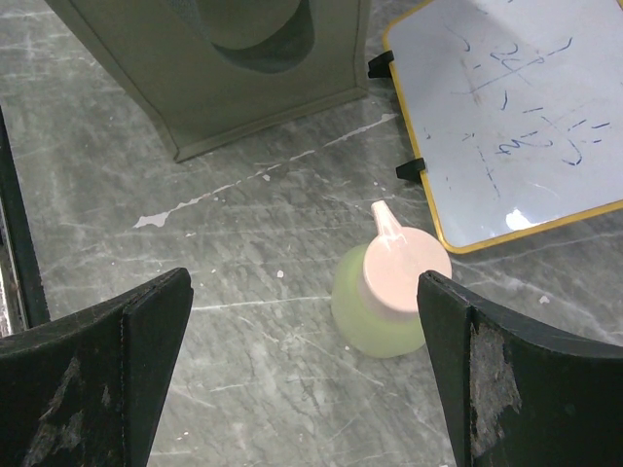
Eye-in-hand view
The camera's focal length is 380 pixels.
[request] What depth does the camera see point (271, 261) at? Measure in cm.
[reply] 39.6 cm
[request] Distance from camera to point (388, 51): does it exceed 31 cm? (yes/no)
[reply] yes
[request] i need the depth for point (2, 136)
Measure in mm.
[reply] 449 mm
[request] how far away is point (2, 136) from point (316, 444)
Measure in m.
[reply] 0.493 m
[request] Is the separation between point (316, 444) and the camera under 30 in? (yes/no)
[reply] yes
